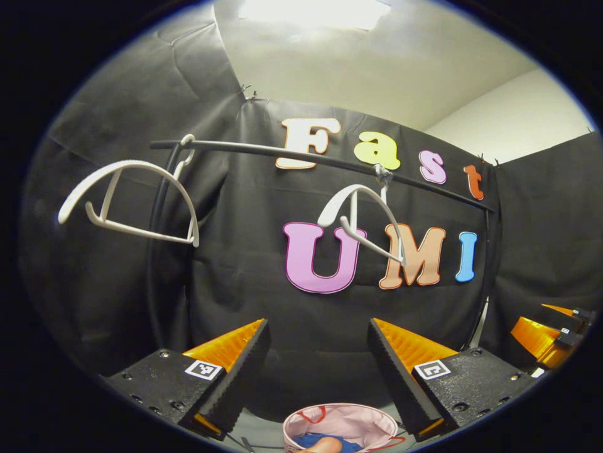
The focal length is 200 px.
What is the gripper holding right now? Nothing, its jaws are open and empty.
Checking: how far is the rail at x=320, y=160 from my camera right now? 31.6 cm
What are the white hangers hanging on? A dark horizontal rail
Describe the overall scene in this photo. An open black and orange gripper faces a dark rack with two white hangers on it, set in front of a black cloth backdrop. Colourful letters on the backdrop spell "Fast UMI". A pink container with something blue inside sits at the bottom, and another orange and black gripper is partly visible at the right.
Work out how far the surface at x=338, y=369 is from the rail at x=320, y=160. 82.4 cm
The surface at x=154, y=233: more than 40 cm from the lens or not? Return a boolean. false
